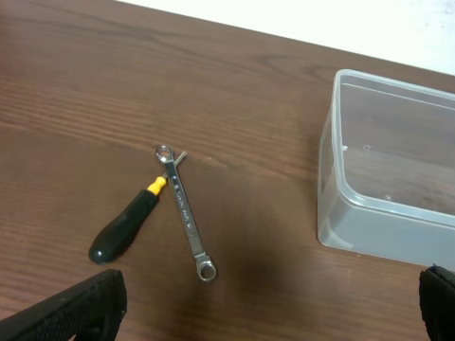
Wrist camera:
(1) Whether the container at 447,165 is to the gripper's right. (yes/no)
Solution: yes
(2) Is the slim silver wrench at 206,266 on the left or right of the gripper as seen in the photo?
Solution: left
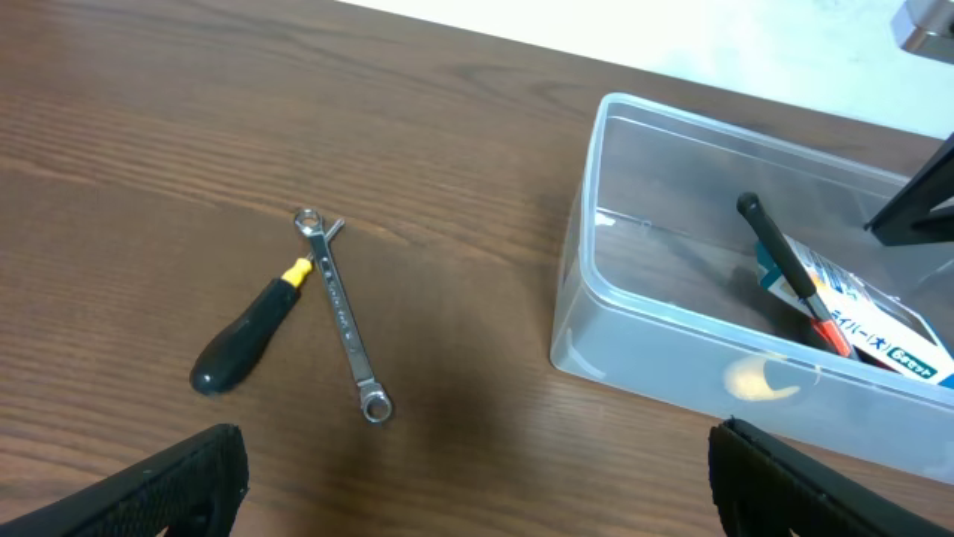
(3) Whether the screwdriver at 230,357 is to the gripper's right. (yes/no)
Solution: no
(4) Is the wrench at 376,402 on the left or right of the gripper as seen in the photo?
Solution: left
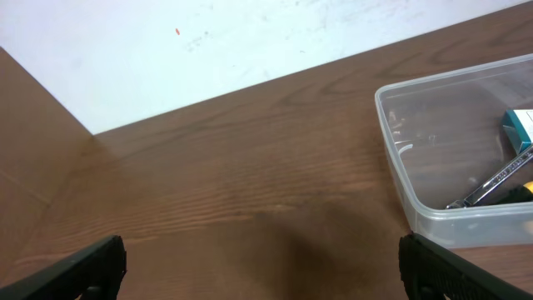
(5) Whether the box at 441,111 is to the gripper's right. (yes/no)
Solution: yes
